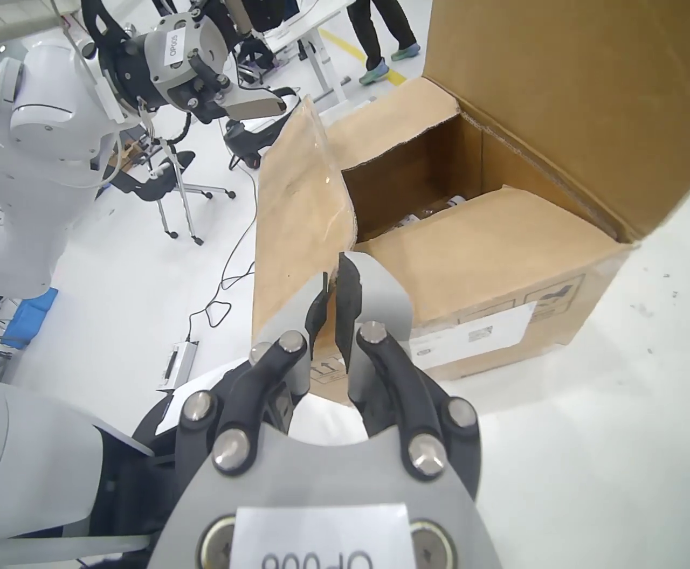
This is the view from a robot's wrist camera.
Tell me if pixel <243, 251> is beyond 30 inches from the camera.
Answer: Yes.
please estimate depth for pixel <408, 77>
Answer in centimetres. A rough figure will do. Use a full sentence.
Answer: The range from the camera to pixel <408, 77> is 191 centimetres.
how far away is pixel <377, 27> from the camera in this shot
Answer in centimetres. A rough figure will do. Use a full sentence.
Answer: In camera coordinates, pixel <377, 27> has a depth of 285 centimetres.
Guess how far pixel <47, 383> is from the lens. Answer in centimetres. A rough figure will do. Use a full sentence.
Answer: From where the picture was taken, pixel <47, 383> is about 197 centimetres away.
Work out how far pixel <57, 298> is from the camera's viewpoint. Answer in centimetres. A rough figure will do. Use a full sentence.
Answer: Pixel <57, 298> lies at roughly 278 centimetres from the camera.
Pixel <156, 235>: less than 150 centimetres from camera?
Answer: No.
